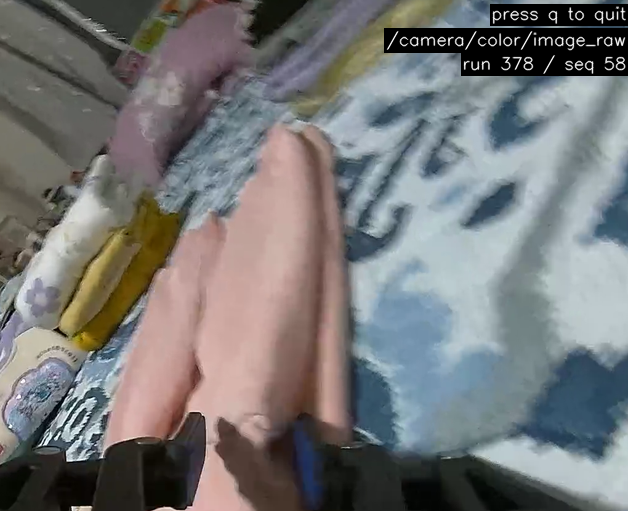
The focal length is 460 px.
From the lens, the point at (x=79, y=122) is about 179 cm away.
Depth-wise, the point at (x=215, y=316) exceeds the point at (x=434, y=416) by 12 cm.
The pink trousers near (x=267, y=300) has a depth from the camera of 20 cm.
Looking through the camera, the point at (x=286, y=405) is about 15 cm away.
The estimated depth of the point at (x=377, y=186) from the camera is 25 cm.
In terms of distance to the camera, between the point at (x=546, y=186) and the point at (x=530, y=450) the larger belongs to the point at (x=546, y=186).
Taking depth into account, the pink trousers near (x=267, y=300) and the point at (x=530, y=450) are 13 cm apart.
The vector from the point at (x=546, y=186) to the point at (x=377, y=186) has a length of 11 cm.
